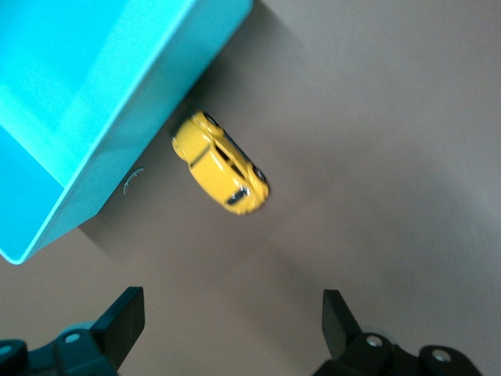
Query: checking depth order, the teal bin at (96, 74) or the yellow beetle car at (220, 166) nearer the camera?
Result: the yellow beetle car
